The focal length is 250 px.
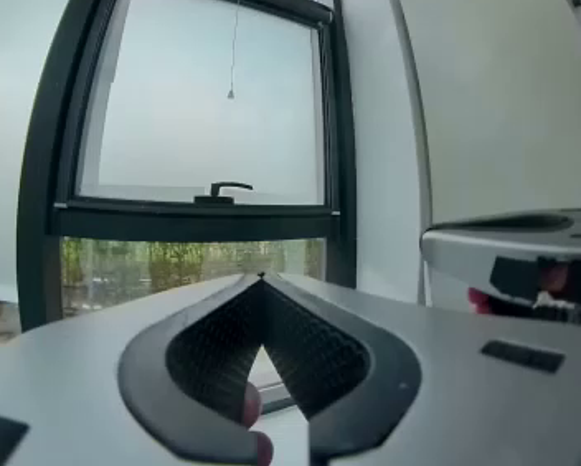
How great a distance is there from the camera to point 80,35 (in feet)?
1.206

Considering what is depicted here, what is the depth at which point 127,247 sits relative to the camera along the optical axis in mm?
648

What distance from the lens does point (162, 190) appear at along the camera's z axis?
0.653m

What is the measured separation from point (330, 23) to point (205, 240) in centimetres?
95.0

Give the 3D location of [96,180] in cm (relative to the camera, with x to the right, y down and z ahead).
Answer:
(-53.1, -11.4, 55.7)

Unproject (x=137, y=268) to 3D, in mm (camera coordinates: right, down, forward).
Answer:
(-440, 125, 673)

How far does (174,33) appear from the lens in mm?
576

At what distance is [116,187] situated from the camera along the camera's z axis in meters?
0.588

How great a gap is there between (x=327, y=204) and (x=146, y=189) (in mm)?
585

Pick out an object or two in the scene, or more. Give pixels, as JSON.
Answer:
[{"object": "cord", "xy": [230, 61]}]

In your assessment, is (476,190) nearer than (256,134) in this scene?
Yes

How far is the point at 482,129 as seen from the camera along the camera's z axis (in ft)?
1.518

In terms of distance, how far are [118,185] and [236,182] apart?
13.76 inches

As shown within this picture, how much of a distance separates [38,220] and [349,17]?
1244 mm

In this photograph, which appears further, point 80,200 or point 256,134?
point 256,134

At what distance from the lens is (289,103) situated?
0.819m

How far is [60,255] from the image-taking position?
0.541 m
